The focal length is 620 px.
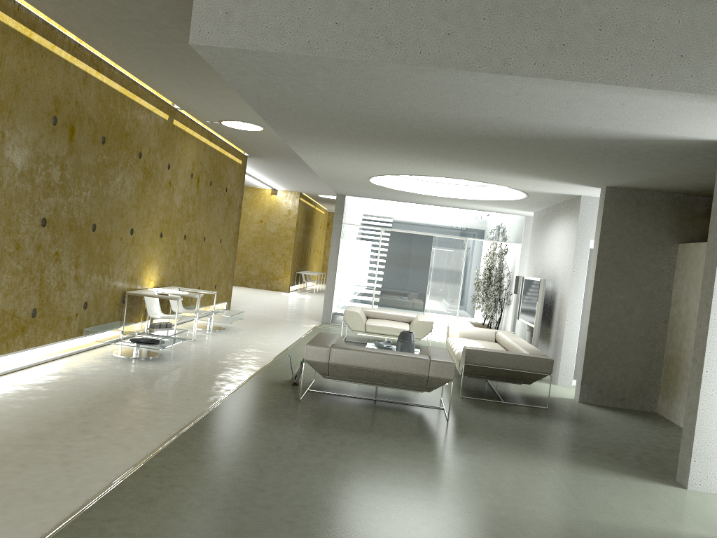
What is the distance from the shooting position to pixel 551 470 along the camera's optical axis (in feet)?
16.0

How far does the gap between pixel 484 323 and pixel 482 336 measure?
6403 millimetres

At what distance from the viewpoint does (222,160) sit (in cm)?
1157

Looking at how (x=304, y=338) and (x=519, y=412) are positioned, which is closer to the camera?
(x=519, y=412)

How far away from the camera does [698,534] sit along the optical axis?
12.9ft

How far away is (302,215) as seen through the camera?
21.1 m

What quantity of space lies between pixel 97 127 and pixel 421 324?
564 centimetres

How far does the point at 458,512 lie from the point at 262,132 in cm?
764

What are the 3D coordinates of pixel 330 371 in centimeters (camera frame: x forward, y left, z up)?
(618, 28, -102)

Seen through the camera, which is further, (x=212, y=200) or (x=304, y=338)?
(x=212, y=200)

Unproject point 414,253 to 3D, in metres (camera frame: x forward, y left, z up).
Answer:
(12.81, -1.16, 0.33)

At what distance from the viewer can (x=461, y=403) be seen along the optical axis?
6.89 meters

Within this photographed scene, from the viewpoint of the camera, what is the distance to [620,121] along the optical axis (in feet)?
15.0

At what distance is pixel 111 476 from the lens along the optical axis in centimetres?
373

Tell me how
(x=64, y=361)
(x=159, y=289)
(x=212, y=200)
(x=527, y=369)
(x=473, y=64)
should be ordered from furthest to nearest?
1. (x=212, y=200)
2. (x=159, y=289)
3. (x=527, y=369)
4. (x=64, y=361)
5. (x=473, y=64)

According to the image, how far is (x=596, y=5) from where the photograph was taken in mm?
3761

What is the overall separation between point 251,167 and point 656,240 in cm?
1001

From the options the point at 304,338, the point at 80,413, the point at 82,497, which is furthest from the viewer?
the point at 304,338

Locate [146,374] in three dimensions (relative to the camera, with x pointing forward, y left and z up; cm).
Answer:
(648, 221, -110)

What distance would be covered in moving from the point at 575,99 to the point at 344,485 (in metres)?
2.97

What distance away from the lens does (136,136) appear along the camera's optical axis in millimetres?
7913

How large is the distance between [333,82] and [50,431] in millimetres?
3189

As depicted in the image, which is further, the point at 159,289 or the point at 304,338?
the point at 304,338
